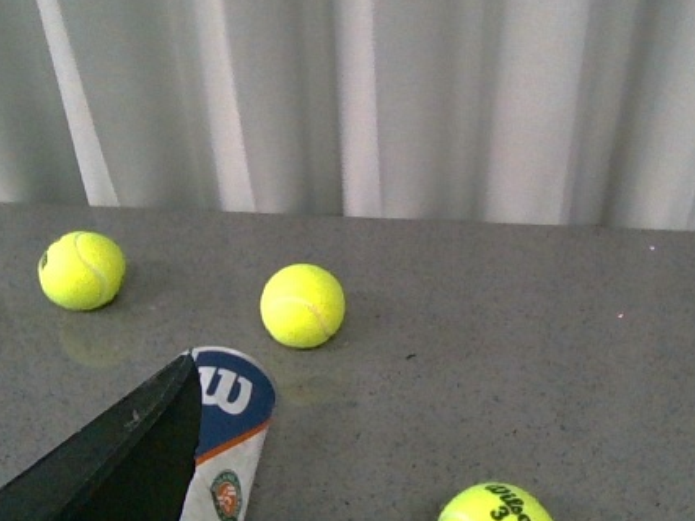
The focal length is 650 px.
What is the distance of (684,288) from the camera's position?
0.591 metres

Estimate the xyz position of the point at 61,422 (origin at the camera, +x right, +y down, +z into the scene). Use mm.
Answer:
(-203, 115, 485)

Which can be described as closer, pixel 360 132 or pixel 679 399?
pixel 679 399

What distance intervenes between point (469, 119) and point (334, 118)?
142 millimetres

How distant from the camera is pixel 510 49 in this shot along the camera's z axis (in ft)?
2.004

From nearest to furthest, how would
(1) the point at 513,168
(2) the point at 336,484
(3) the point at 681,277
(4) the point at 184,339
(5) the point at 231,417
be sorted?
(5) the point at 231,417 < (2) the point at 336,484 < (4) the point at 184,339 < (3) the point at 681,277 < (1) the point at 513,168

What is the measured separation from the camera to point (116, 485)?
0.265 ft

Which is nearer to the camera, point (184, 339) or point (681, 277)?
point (184, 339)

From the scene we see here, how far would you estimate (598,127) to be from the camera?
2.158ft

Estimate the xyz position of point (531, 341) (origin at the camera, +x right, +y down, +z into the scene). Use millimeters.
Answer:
(154, 68, 535)

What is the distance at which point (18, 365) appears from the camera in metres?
0.538

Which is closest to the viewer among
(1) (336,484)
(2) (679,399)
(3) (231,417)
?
(3) (231,417)

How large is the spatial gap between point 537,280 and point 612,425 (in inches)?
7.33

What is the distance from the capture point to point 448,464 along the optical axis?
0.434 meters

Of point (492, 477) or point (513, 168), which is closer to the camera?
point (492, 477)

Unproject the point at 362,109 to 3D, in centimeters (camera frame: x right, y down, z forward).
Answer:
(1.5, -15.3, 65.5)

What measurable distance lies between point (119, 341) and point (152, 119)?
273 millimetres

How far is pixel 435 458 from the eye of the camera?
43.8cm

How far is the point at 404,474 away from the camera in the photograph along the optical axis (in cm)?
42.9

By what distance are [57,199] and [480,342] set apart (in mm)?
552

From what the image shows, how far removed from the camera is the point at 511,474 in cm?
42.3

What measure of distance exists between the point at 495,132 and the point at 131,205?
0.419 meters

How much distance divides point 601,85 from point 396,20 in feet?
0.719
